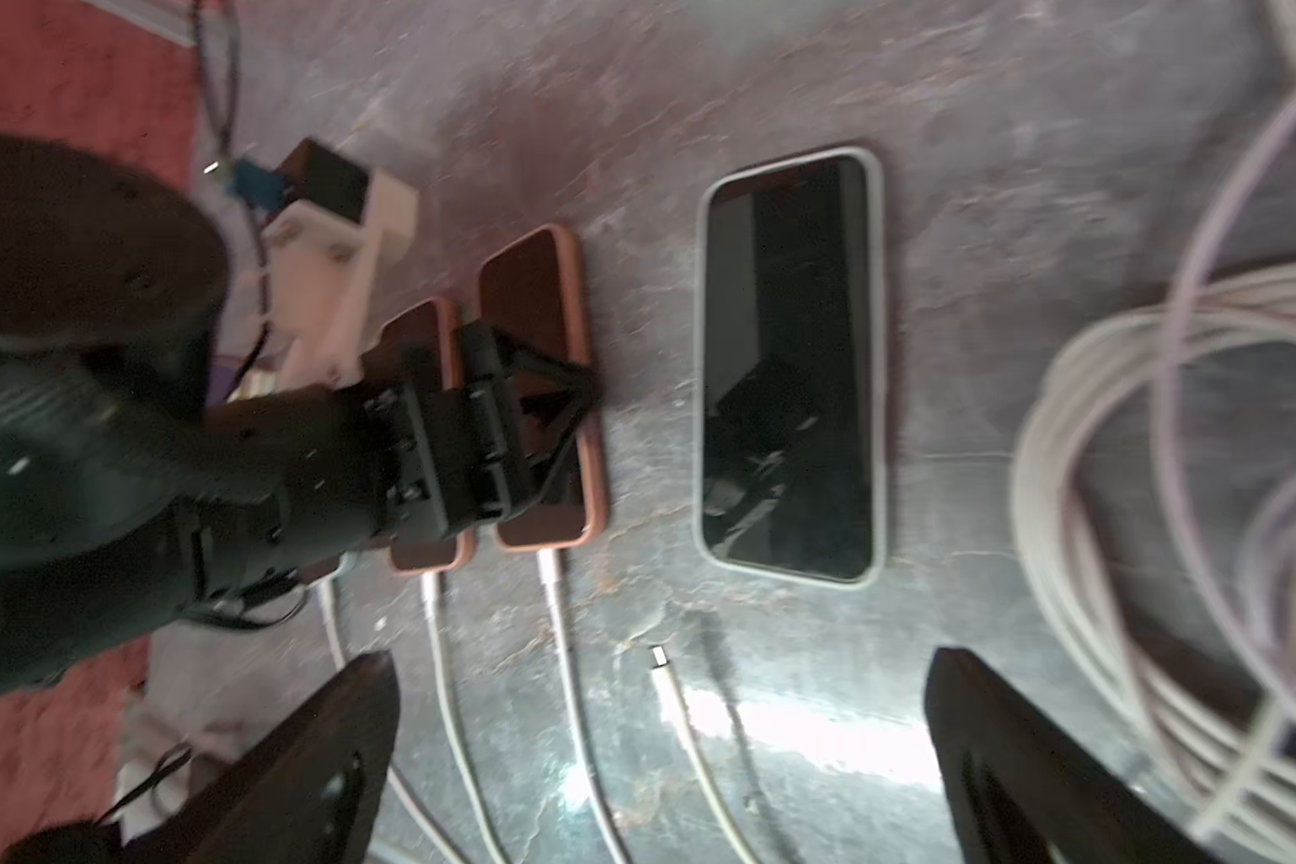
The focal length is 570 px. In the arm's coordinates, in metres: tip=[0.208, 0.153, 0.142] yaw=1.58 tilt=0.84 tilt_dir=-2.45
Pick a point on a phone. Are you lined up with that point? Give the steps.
Phone: at (789, 223)
Where the gripper would land if lowered straight down: (865, 573)
Gap right in the picture ≈ -0.024 m
Gap up in the picture ≈ 0.123 m
Picture right, in the arm's axes = (cos(yaw), sin(yaw)) = (cos(1.58), sin(1.58)) = (-0.009, 1.000)
Picture up, in the arm's axes = (-sin(yaw), cos(yaw)) = (-1.000, -0.009)
Move = gap right × picture right + gap up × picture up = -0.024 × (-0.009, 1.000) + 0.123 × (-1.000, -0.009) = (-0.123, -0.025) m
Target = tip + move = (0.208, 0.153) + (-0.123, -0.025) = (0.085, 0.128) m
Length of the move = √((-0.123)² + (-0.025)²) = 0.126 m
Lined up (within 0.02 m)? 0.126 ≥ 0.02, so no
